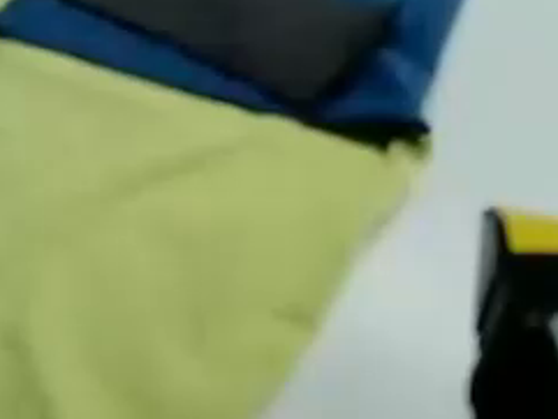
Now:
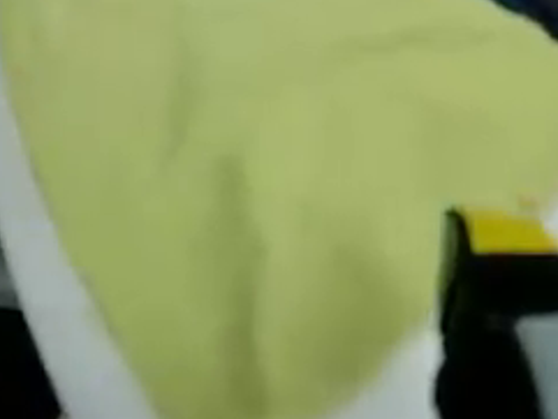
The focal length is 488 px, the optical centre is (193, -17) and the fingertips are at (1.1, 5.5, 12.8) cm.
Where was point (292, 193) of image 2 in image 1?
[71, 356]
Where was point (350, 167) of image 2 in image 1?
[117, 319]
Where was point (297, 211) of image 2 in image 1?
[81, 367]
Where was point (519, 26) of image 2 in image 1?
[271, 125]
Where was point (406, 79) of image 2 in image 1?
[154, 219]
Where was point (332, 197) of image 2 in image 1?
[107, 350]
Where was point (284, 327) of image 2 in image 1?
out of view
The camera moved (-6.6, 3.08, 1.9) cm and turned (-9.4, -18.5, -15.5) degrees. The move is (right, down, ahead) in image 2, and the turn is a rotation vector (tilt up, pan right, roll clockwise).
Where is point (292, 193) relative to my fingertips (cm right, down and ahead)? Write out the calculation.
In image 1: (71, 356)
Lens distortion: too large to triangulate
Depth ≈ 16.4 cm
Right of the camera ≈ 3.6 cm
Down from the camera ≈ 7.7 cm
Offset = (right, down, depth) - fingertips = (3.6, 7.7, 16.4) - (1.1, 5.5, 12.8) = (2.5, 2.2, 3.6) cm
Is that point where the fingertips would close? no
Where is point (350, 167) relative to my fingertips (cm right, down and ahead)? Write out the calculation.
In image 1: (117, 319)
Lens distortion: too large to triangulate
Depth ≈ 16.8 cm
Right of the camera ≈ 5.9 cm
Down from the camera ≈ 7.0 cm
Offset = (right, down, depth) - fingertips = (5.9, 7.0, 16.8) - (1.1, 5.5, 12.8) = (4.8, 1.5, 4.0) cm
Is that point where the fingertips would close? no
